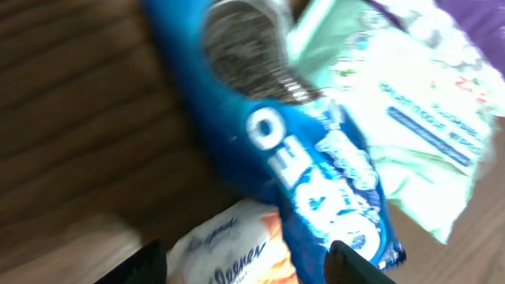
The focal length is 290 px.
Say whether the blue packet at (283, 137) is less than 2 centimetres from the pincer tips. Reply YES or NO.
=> NO
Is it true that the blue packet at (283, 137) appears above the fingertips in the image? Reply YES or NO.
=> YES
